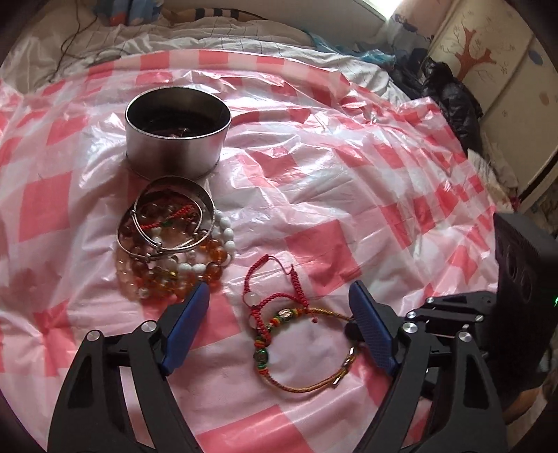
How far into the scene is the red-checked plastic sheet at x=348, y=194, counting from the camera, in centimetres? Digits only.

20.8

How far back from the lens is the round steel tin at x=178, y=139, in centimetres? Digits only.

13.3

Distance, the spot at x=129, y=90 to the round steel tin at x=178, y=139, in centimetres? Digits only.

18.7

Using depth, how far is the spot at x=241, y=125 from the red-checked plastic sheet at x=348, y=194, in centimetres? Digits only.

15.3

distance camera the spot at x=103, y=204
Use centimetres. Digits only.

12.6

